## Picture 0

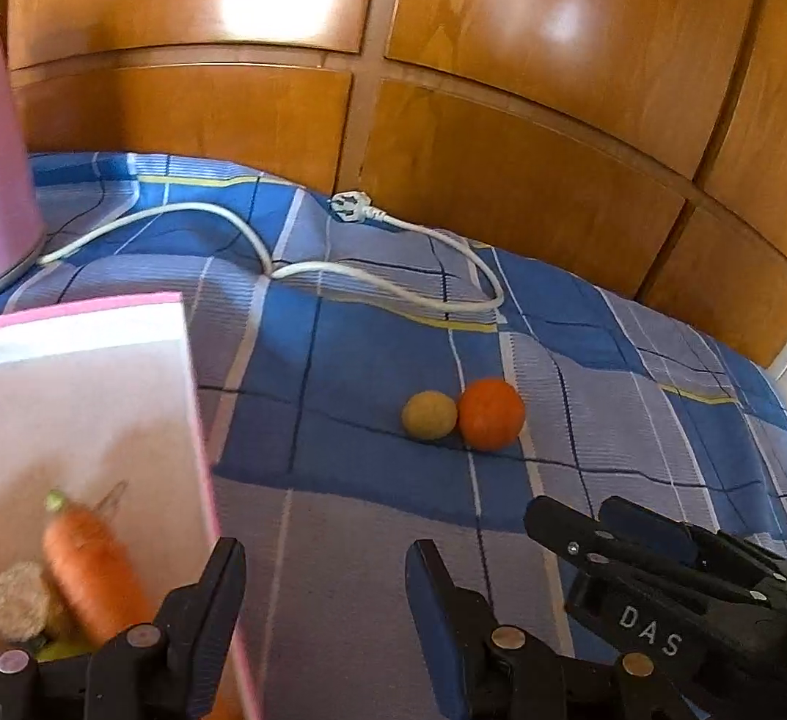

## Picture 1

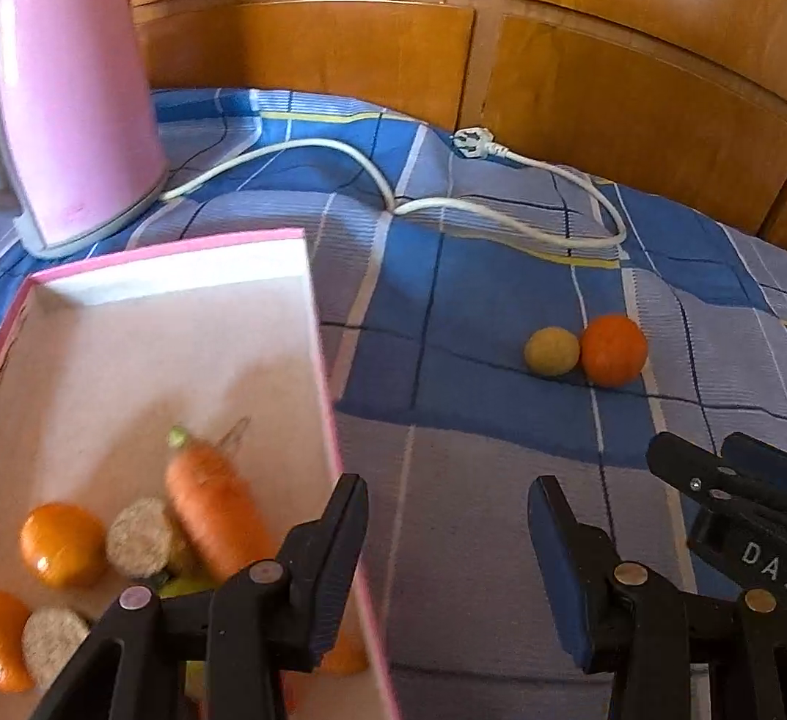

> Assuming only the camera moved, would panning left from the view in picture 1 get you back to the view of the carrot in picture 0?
No.
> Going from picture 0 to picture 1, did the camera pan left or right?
Left.
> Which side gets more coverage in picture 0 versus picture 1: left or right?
Right.
